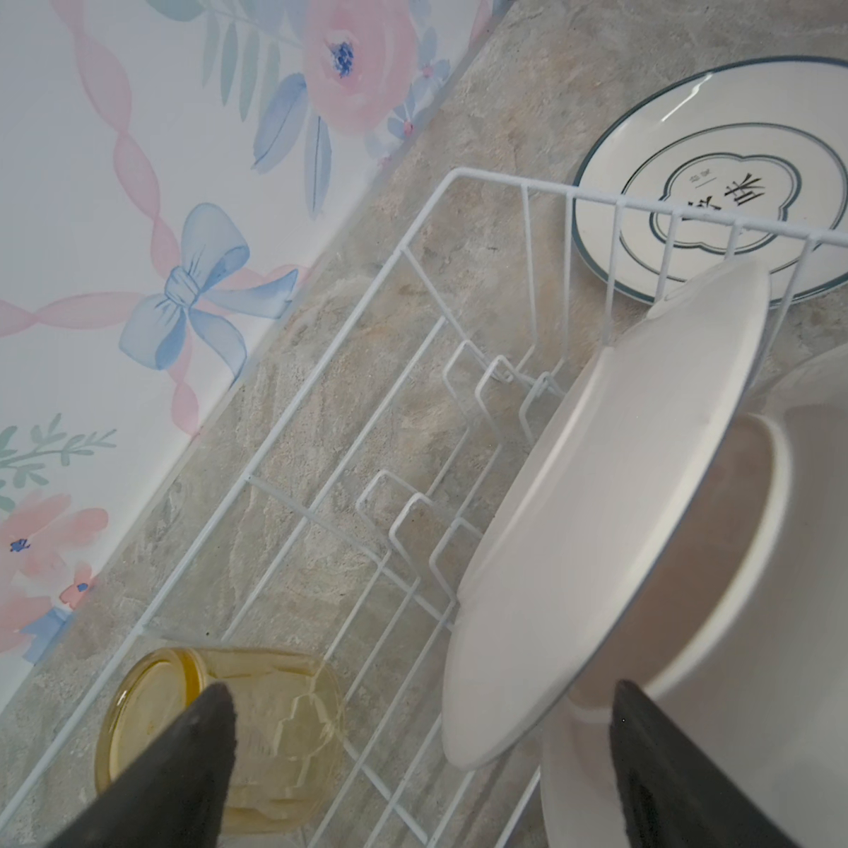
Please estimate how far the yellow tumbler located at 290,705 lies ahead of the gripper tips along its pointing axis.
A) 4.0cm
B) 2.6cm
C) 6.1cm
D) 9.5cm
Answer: D
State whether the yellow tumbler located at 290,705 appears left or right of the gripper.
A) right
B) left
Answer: B
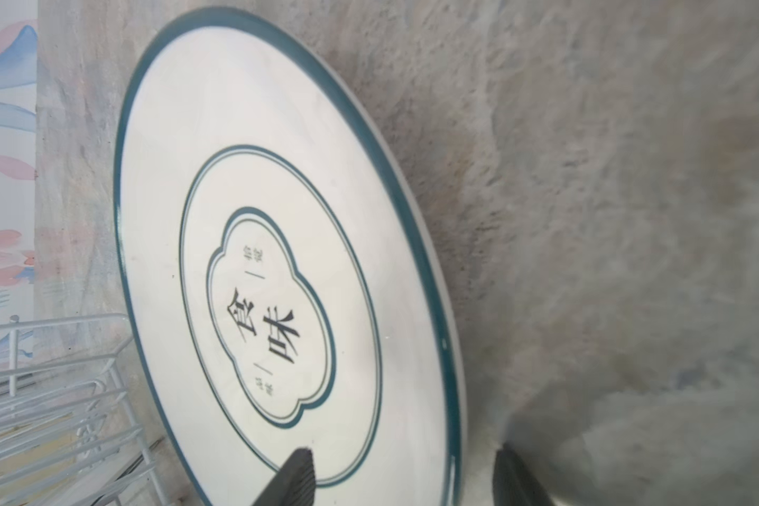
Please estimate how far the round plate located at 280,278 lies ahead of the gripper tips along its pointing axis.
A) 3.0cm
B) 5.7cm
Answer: B
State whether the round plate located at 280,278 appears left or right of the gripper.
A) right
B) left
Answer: B
